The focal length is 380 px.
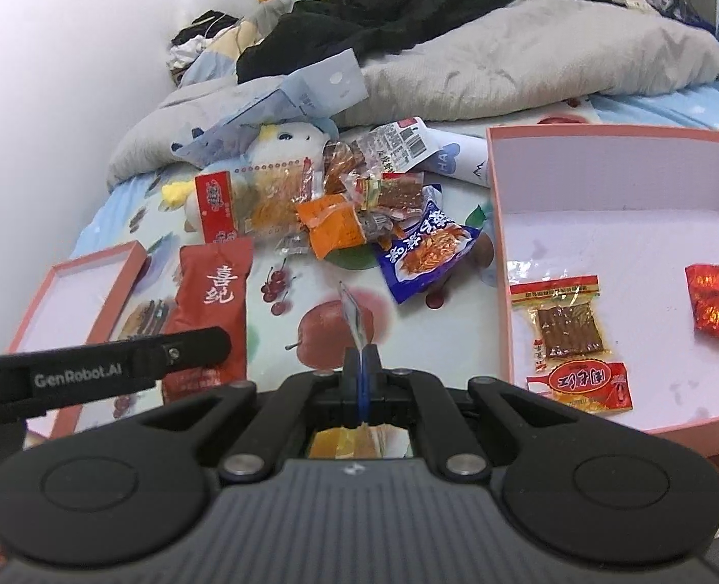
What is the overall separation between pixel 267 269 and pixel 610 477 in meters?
0.46

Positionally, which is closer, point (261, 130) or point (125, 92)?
point (261, 130)

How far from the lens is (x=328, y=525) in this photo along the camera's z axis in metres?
0.04

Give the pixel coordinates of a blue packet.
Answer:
[427,254]

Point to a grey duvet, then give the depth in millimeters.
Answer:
(503, 61), 527 millimeters

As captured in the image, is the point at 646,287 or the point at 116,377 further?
the point at 646,287

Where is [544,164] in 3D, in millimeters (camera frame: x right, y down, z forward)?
(199, -134, 355)

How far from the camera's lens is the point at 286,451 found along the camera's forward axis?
6.6 centimetres

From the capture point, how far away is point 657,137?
0.942 feet

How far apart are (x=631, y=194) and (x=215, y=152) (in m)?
0.56

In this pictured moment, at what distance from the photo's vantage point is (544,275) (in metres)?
0.35

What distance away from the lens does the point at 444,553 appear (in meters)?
0.04

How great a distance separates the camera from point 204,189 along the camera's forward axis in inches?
17.66

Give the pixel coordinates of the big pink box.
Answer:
(503, 254)

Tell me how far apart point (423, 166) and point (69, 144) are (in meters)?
1.36

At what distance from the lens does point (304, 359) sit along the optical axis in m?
0.38

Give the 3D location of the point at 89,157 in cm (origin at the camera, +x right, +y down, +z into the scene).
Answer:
(-106.5, -50.9, 114.4)

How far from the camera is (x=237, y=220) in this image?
1.585ft

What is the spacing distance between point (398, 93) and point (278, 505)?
0.61 m

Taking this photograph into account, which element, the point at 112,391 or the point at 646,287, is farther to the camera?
the point at 646,287
